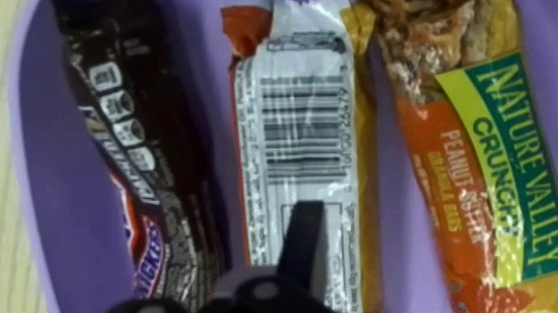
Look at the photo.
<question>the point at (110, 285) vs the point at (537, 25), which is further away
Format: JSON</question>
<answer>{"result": "point at (110, 285)"}</answer>
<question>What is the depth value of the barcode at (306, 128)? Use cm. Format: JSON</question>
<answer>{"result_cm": 18.7}</answer>
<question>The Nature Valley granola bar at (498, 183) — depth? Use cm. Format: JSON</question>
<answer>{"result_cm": 17.9}</answer>
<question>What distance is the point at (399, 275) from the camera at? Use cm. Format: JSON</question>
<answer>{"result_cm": 22.2}</answer>
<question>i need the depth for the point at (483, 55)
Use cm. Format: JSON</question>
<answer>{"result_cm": 17.5}</answer>
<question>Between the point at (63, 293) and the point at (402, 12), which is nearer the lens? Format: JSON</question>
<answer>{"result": "point at (402, 12)"}</answer>
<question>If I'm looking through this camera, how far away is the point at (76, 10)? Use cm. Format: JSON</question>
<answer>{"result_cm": 19.5}</answer>
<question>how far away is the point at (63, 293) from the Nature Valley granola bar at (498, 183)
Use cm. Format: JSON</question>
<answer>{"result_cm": 14.3}</answer>
